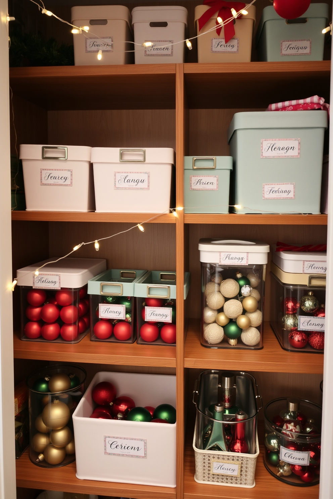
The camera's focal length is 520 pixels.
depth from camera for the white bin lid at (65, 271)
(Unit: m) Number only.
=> 1.53
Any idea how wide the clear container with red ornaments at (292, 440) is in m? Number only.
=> 0.16
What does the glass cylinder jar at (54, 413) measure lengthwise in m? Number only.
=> 0.31
